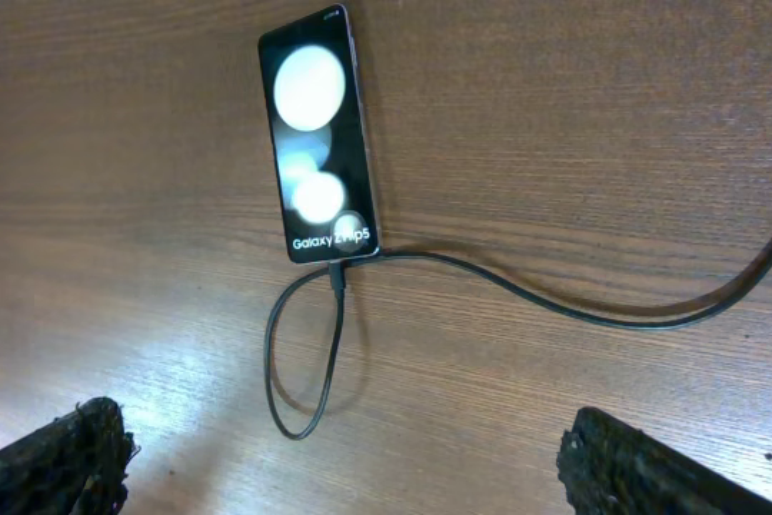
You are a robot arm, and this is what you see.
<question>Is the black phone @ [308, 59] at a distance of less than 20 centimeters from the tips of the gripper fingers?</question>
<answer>nope</answer>
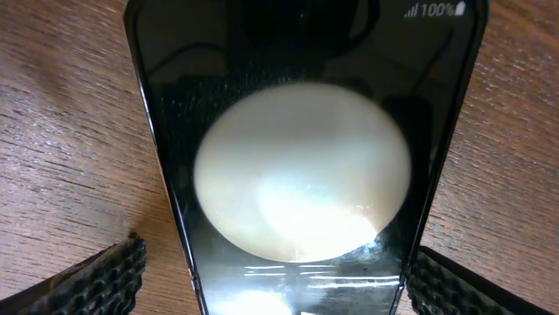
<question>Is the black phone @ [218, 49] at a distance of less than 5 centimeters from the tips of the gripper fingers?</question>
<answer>nope</answer>
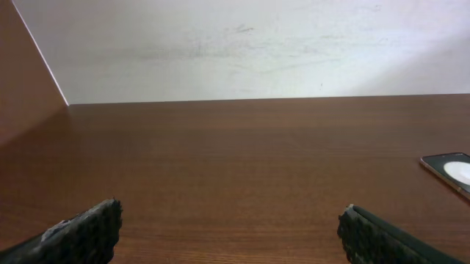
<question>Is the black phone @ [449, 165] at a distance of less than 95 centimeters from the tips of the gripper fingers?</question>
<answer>yep</answer>
